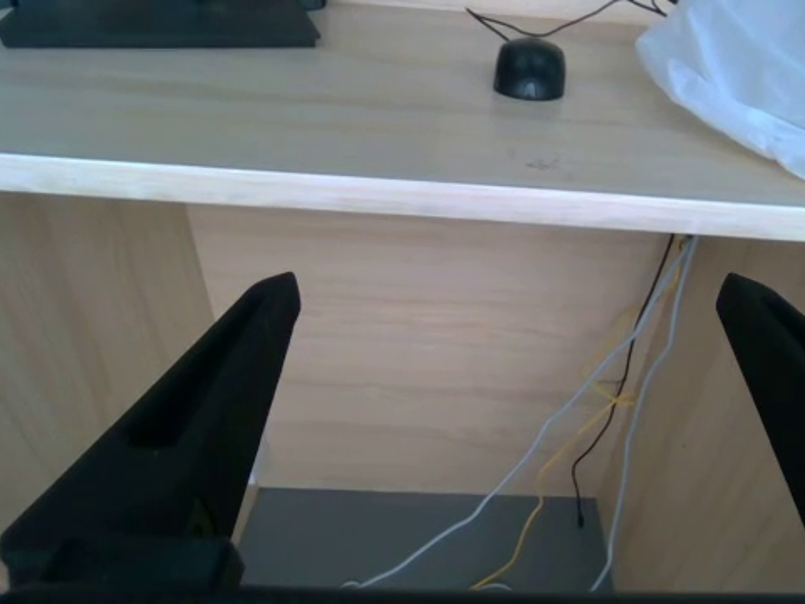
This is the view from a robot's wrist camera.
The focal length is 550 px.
[request] I'm curious how wide the black mouse is. (in inches)
[reply] Just about 1.9 in.
[request] From this vantage point, how far off is the black mouse? (in inches)
[reply] It's 15.0 in away.
